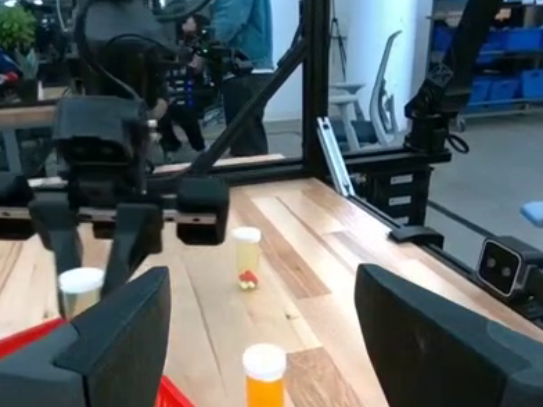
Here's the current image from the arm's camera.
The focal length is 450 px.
Given point column 371, row 187 and point column 115, row 302, the farther one from the lens is point column 371, row 187.
Point column 305, row 32 has a depth from the camera of 77.8 centimeters.
Measured point to point, point column 286, row 281 and point column 302, row 216 are 20.2 centimeters apart.
Between point column 302, row 216 and point column 286, row 281, the more distant from the lens is point column 302, row 216.
